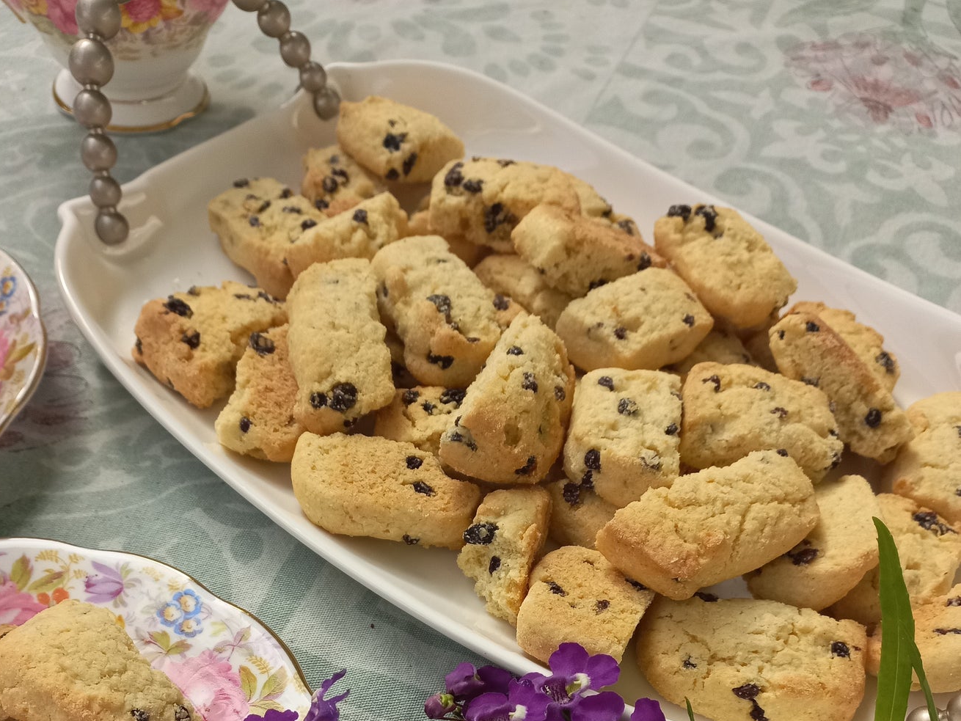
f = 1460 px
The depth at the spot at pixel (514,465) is 0.389 meters.
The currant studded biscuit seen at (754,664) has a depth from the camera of 0.360 meters.
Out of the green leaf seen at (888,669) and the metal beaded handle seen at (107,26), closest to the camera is the green leaf.
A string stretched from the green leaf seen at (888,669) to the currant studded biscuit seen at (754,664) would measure 0.048 meters.
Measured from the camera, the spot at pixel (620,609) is 0.367 meters away.
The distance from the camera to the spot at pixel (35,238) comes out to 0.496 meters.
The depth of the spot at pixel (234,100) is 0.557 meters.
